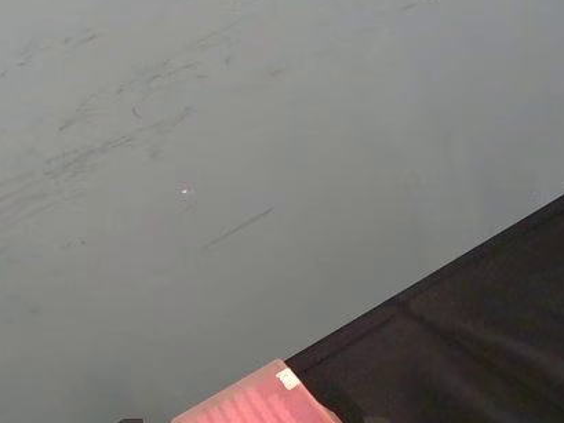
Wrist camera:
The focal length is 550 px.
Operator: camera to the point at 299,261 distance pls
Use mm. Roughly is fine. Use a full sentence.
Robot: Seen from the camera, the point at 299,261 lies at a depth of 807 mm.
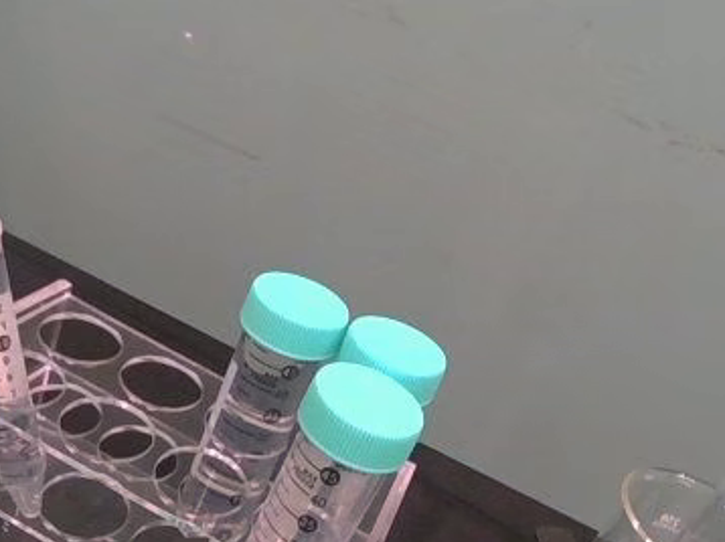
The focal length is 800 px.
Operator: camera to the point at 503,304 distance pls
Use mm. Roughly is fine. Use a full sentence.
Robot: Seen from the camera, the point at 503,304 lies at a depth of 761 mm.
